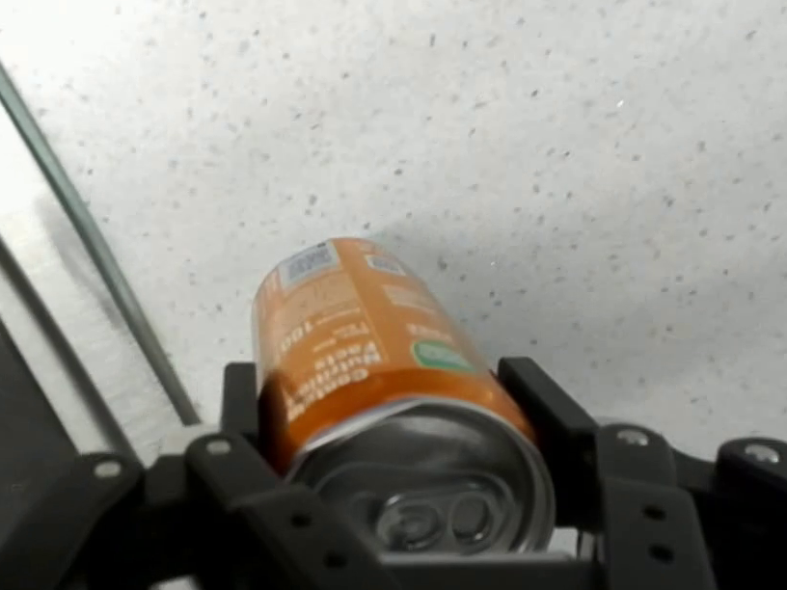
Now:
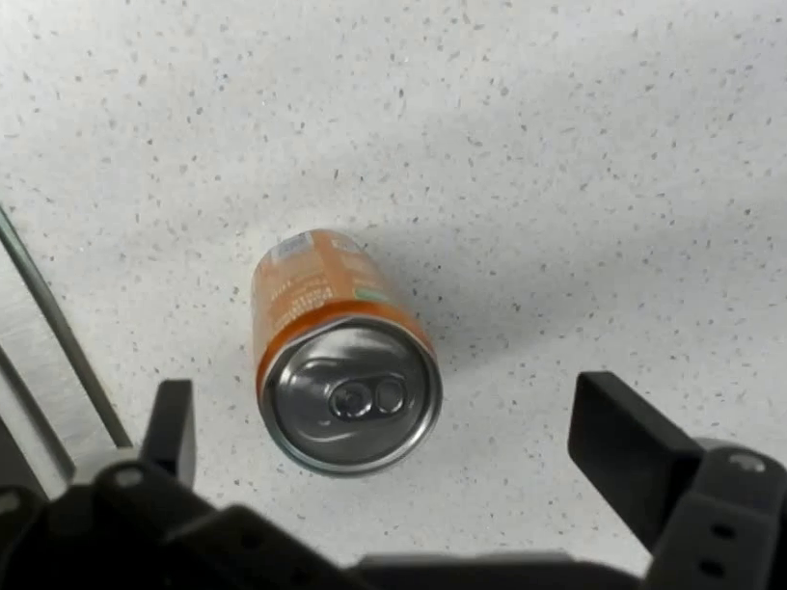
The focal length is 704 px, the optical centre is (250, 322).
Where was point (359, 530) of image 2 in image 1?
hidden
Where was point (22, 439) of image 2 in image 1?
[64, 405]
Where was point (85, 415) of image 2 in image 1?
[137, 370]
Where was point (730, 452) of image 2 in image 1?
on the gripper
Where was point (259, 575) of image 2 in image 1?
on the gripper
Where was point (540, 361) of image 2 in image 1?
[703, 277]
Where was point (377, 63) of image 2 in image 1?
out of view
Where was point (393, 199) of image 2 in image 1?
[508, 72]
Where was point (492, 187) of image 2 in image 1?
[633, 50]
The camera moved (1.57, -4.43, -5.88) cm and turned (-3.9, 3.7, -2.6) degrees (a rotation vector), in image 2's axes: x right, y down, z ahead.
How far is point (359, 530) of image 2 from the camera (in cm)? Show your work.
In image 1: hidden, so can't triangulate
Depth ≈ 35.0 cm
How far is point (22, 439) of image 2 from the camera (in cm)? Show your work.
In image 1: (64, 405)
Lens distortion: small
With the camera's turn undone = (64, 405) rotated by (3.9, -3.7, 2.6) degrees = (13, 348)
Parallax in y = 348 − 439 = -91 px
Pixels from centre = 348 − 322 = 26 px
Depth = (focal length × move down − pixels from centre × move ahead) ÷ parallax = (704 × (-4.43) − 26 × (-5.88)) ÷ (-91) = (-3118.72 − (-152.88)) ÷ (-91) = -2965.84 ÷ (-91) = 32.6 cm
